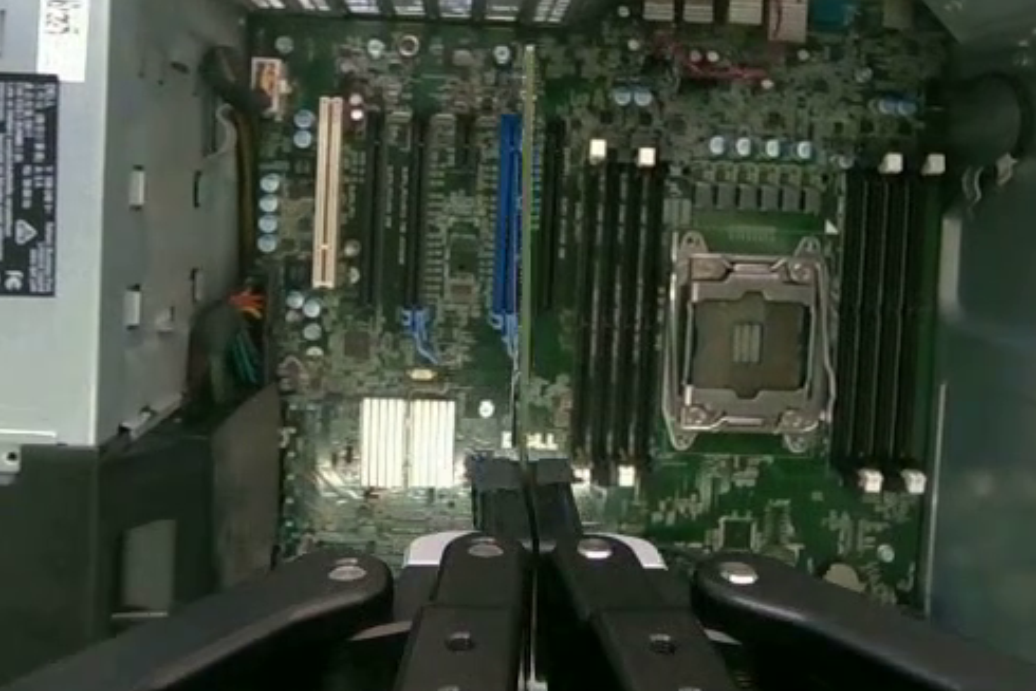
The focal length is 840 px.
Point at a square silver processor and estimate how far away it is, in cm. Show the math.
Location: (749, 362)
Edges: (748, 256), (748, 432)
Apparent size = 432 − 256 = 176 px
True size ≈ 8.3 cm
Depth = focal length × true size / apparent size = 840 × 8.3 / 176 = 39.6 cm
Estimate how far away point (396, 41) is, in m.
0.386
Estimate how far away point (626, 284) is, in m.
0.389
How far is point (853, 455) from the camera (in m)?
0.393
